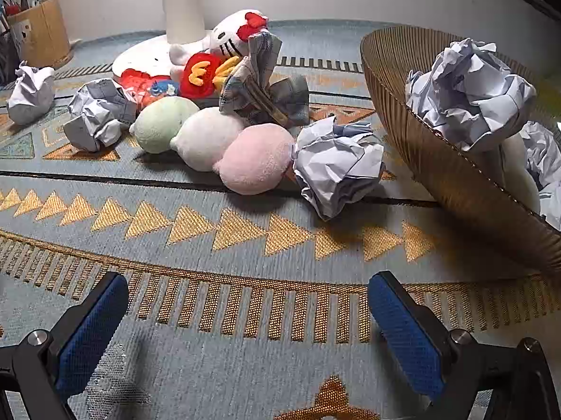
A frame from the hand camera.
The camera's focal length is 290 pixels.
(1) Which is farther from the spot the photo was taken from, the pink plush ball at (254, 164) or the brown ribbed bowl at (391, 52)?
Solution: brown ribbed bowl
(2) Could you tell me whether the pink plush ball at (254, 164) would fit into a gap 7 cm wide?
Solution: Yes
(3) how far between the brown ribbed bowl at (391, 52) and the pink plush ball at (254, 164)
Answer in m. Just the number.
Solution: 0.166
